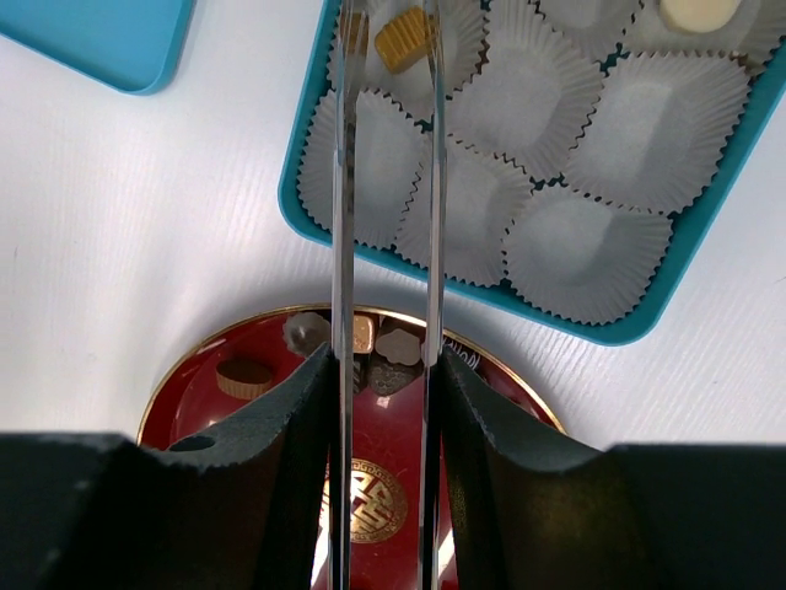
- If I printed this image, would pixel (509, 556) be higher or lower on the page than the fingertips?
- Pixel (509, 556) is lower in the image.
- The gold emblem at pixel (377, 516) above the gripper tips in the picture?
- No.
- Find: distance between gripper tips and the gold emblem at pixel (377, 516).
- Around 9 in, I'd say.
